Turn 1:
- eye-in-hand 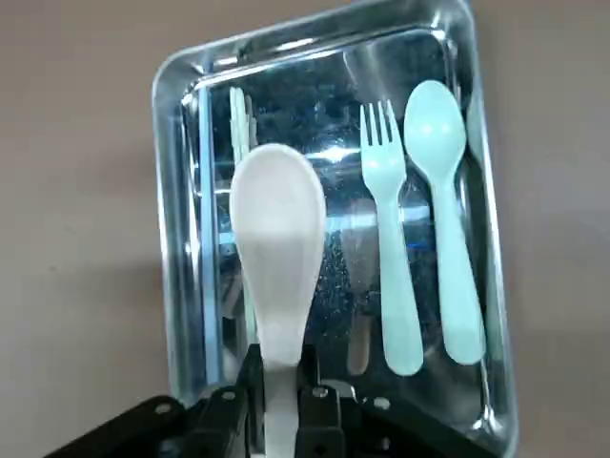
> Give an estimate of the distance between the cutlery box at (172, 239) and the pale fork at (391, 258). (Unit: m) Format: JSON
{"result_m": 0.144}
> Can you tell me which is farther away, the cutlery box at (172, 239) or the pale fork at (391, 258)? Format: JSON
{"result": "cutlery box"}
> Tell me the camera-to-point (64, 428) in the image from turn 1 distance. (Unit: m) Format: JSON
{"result_m": 0.301}
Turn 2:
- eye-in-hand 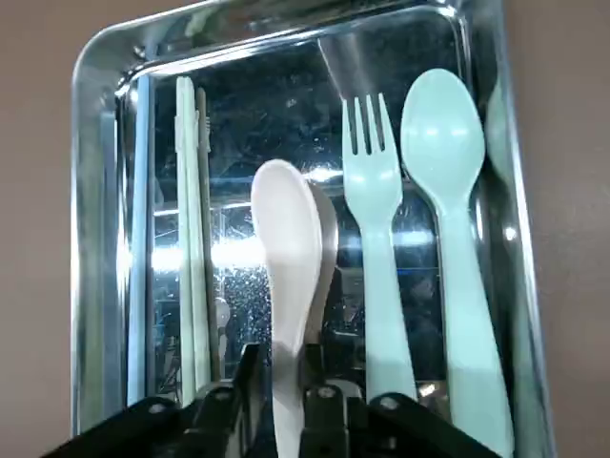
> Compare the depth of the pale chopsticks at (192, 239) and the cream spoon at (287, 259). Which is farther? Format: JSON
{"result": "pale chopsticks"}
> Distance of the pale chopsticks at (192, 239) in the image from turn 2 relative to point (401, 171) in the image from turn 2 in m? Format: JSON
{"result_m": 0.108}
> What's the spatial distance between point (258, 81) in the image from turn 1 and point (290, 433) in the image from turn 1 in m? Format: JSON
{"result_m": 0.211}
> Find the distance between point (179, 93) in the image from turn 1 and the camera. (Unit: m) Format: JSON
{"result_m": 0.260}
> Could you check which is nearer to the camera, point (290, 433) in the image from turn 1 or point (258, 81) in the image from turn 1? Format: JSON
{"result": "point (290, 433) in the image from turn 1"}
